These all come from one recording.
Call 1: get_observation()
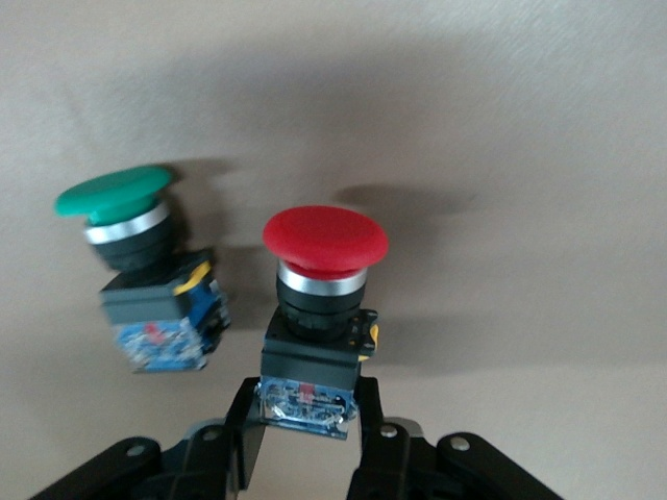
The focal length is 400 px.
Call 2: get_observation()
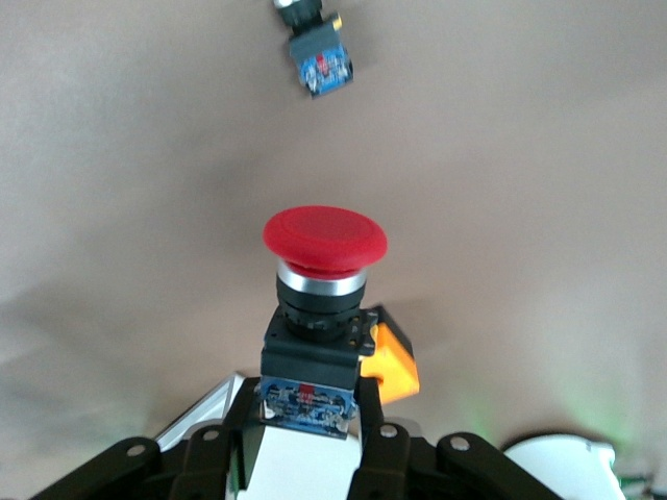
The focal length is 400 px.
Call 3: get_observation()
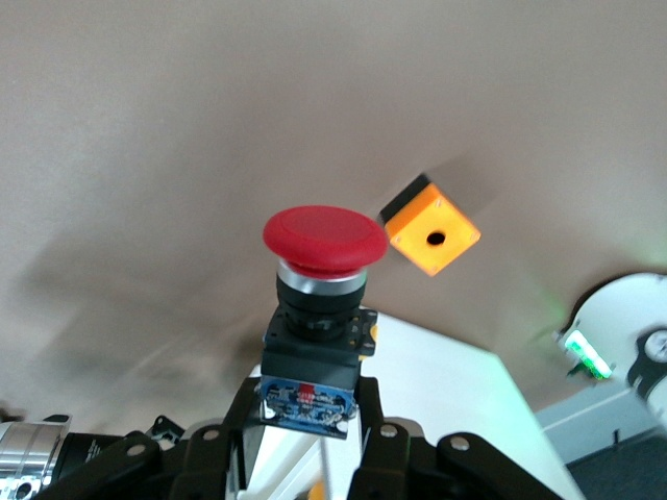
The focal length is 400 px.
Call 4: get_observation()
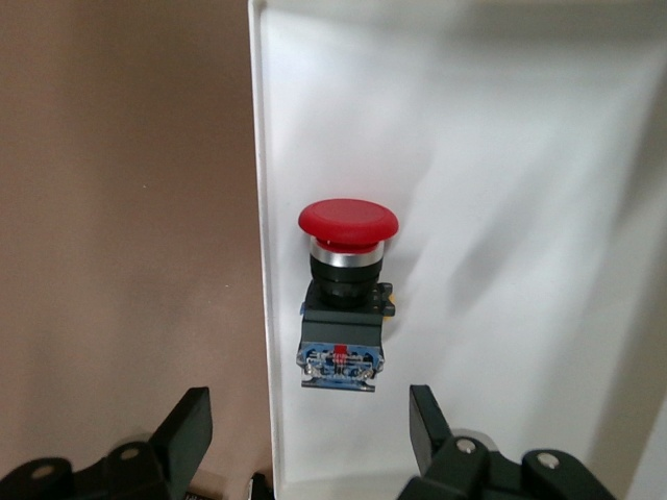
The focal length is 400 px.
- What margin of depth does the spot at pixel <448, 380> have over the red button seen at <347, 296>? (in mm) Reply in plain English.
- Behind the red button seen at <347, 296>, at a greater camera distance, sits the spot at pixel <448, 380>, by 102 mm.
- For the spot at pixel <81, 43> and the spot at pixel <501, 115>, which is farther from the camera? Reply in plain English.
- Between the spot at pixel <81, 43> and the spot at pixel <501, 115>, the one lying at greater depth is the spot at pixel <81, 43>.
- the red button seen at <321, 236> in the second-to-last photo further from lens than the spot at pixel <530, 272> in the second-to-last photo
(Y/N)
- N
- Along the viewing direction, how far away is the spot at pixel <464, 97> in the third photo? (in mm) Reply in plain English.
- The z-distance from the camera to the spot at pixel <464, 97> in the third photo is 424 mm.
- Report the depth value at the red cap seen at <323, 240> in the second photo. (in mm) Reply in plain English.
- The red cap seen at <323, 240> in the second photo is at a depth of 123 mm.
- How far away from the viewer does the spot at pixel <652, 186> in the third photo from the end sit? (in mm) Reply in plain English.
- The spot at pixel <652, 186> in the third photo from the end has a depth from the camera of 355 mm.
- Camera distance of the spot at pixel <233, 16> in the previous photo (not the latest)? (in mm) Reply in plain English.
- The range from the camera to the spot at pixel <233, 16> in the previous photo (not the latest) is 361 mm.
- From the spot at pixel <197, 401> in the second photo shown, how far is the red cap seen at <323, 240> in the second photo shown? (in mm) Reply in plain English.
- Measured in 3D, the distance from the spot at pixel <197, 401> in the second photo shown to the red cap seen at <323, 240> in the second photo shown is 511 mm.
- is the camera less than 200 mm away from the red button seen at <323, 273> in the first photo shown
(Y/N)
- Y
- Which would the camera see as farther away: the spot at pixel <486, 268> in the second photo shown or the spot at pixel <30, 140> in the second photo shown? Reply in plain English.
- Comparing how far the spot at pixel <486, 268> in the second photo shown and the spot at pixel <30, 140> in the second photo shown are from the camera, the farther is the spot at pixel <486, 268> in the second photo shown.
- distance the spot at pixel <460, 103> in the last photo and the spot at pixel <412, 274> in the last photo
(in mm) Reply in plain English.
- The spot at pixel <460, 103> in the last photo and the spot at pixel <412, 274> in the last photo are 99 mm apart.
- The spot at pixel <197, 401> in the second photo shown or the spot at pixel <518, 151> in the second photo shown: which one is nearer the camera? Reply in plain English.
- Checking the spot at pixel <197, 401> in the second photo shown against the spot at pixel <518, 151> in the second photo shown, the one with less depth is the spot at pixel <518, 151> in the second photo shown.
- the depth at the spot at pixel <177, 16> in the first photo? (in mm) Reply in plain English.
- The range from the camera to the spot at pixel <177, 16> in the first photo is 136 mm.
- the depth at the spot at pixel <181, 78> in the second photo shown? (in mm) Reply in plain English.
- The spot at pixel <181, 78> in the second photo shown is at a depth of 305 mm.
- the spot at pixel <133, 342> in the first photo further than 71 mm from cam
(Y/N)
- Y
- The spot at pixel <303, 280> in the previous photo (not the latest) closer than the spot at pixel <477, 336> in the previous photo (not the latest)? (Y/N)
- Y
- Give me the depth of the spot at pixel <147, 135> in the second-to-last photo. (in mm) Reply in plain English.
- Judging by eye, the spot at pixel <147, 135> in the second-to-last photo is 413 mm from the camera.
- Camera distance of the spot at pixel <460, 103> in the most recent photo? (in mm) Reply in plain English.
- The spot at pixel <460, 103> in the most recent photo is at a depth of 211 mm.
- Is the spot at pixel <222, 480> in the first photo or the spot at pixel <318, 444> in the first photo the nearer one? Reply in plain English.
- Of the spot at pixel <222, 480> in the first photo and the spot at pixel <318, 444> in the first photo, the lower depth value goes to the spot at pixel <222, 480> in the first photo.
